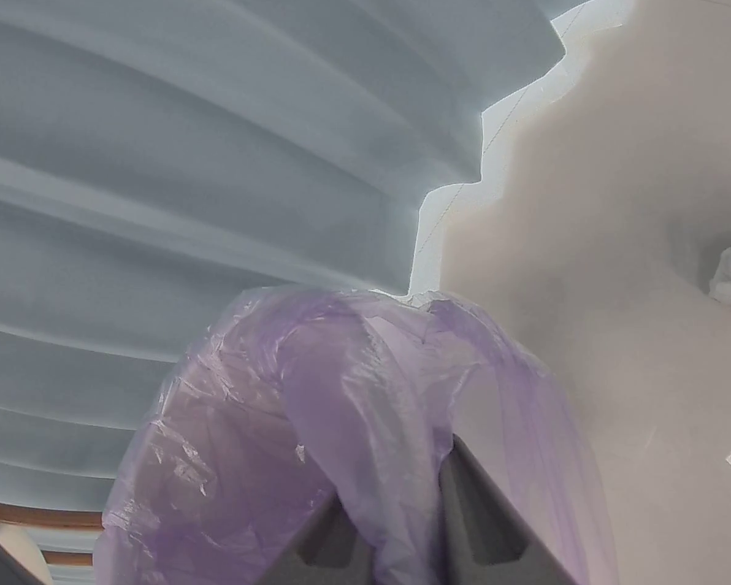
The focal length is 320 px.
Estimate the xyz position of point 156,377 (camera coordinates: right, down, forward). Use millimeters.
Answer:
(-354, 141, 484)

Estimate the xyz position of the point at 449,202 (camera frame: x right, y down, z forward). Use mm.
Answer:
(142, -154, 516)

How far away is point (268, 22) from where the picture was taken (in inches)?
9.27

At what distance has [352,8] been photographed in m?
0.296

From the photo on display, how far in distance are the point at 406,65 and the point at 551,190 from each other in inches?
9.93

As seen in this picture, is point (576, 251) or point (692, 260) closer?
point (692, 260)

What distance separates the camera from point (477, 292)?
17.28 inches

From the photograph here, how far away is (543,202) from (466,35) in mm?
252

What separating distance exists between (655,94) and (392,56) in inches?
13.34

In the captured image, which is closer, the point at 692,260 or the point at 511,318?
the point at 692,260

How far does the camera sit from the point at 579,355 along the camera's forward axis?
307mm

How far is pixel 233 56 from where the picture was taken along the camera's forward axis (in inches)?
10.82

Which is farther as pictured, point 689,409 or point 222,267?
point 222,267

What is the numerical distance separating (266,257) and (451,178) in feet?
0.961

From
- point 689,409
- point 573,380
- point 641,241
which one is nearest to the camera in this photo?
point 689,409

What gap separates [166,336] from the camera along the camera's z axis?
15.95 inches

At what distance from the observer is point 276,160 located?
0.386 meters

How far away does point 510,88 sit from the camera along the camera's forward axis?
0.404 meters

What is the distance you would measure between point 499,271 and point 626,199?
192mm

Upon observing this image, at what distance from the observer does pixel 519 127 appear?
1.380 ft

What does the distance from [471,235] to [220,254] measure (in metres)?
0.371

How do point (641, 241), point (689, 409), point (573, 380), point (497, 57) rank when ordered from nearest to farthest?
1. point (689, 409)
2. point (641, 241)
3. point (573, 380)
4. point (497, 57)

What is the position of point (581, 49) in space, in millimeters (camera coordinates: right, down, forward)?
(317, -376, 336)
